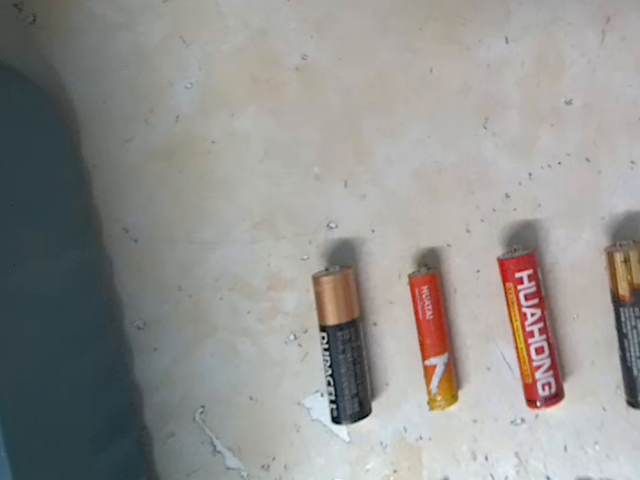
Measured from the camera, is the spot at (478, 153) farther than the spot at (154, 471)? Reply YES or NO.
NO
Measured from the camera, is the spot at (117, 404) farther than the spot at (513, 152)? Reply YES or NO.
YES
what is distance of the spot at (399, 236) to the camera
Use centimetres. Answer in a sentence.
The z-distance from the camera to the spot at (399, 236) is 23.4 centimeters.
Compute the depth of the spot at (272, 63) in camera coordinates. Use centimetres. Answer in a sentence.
The picture puts the spot at (272, 63) at a depth of 24.1 centimeters.
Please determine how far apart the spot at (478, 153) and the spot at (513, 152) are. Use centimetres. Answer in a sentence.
The distance from the spot at (478, 153) to the spot at (513, 152) is 1.2 centimeters.
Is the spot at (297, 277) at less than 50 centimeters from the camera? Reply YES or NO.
YES
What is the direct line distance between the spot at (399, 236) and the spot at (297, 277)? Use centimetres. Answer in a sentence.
Taking depth into account, the spot at (399, 236) and the spot at (297, 277) are 4.0 centimeters apart.
